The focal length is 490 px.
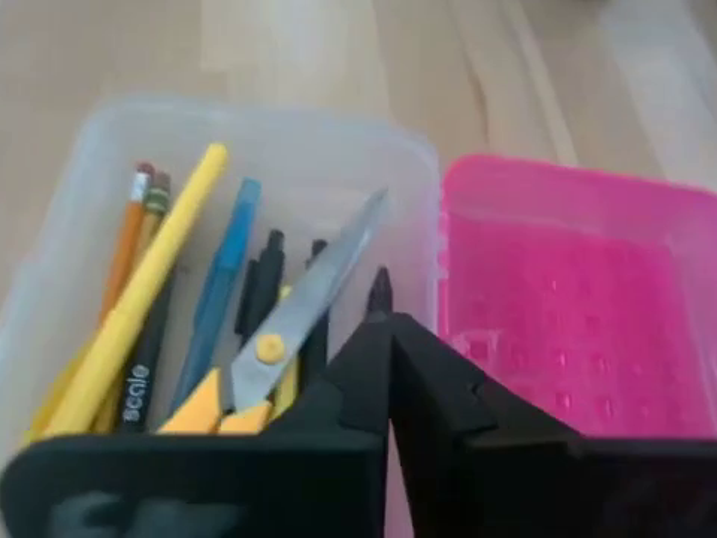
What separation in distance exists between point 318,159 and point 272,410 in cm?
11.7

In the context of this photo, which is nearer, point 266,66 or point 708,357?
point 708,357

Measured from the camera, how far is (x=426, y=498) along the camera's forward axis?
0.255 feet

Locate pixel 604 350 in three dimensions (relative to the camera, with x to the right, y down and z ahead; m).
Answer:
(0.103, 0.034, 0.207)

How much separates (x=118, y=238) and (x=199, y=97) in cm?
8.2

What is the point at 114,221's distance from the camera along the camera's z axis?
195 mm

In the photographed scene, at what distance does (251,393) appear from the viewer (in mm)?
158

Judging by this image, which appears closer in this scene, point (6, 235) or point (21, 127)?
point (6, 235)

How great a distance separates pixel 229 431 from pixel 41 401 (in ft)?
0.230

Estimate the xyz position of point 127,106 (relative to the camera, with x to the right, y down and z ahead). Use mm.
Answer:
(-106, -75, 218)

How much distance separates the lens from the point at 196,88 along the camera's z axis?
230 millimetres

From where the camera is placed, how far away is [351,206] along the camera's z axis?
0.216 meters

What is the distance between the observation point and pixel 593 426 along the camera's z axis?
19.2 centimetres

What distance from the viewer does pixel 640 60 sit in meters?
0.293

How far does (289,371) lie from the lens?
0.167 metres

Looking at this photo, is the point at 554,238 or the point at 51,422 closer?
the point at 51,422

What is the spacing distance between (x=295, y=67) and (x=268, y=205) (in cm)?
8.4

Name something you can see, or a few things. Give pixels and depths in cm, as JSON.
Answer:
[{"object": "yellow pencil", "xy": [154, 284], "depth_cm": 16.8}, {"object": "blue pen", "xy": [221, 292], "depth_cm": 18.2}]
